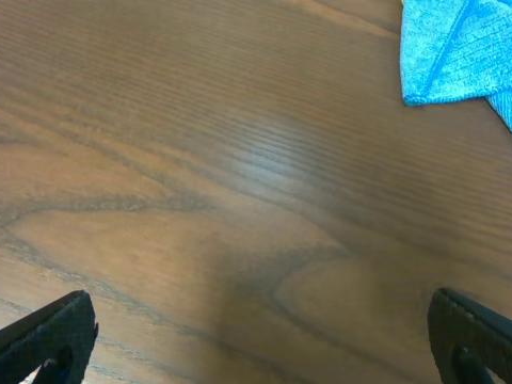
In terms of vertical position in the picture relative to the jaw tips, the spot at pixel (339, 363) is further down.
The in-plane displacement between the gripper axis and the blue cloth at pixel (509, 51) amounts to 178 millimeters to the right and 60 millimeters up.
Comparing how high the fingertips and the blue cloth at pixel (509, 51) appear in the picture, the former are lower.
